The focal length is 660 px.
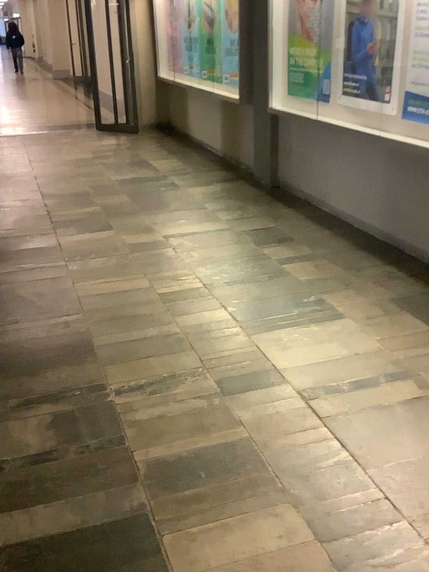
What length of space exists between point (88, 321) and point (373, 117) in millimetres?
2454

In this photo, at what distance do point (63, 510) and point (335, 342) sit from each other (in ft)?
5.27

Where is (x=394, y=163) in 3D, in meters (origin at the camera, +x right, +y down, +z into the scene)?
(1.24, -0.84, 4.46)

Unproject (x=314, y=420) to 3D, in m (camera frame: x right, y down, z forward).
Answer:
(0.40, 0.54, 2.66)

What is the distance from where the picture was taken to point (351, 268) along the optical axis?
168 inches

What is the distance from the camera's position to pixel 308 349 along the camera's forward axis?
127 inches

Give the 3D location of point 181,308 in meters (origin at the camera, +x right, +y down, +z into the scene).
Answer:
(-0.19, 0.13, 3.72)

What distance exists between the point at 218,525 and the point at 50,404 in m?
1.03

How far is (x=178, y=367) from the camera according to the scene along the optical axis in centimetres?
309

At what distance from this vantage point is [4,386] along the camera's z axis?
2982 mm

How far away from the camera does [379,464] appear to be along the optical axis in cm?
238

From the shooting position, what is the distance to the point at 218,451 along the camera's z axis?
2487 mm

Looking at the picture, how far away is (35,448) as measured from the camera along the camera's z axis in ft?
8.29

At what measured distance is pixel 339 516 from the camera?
84.2 inches

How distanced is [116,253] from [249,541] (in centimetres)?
290

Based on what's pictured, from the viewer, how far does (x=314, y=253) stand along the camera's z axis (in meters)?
4.56
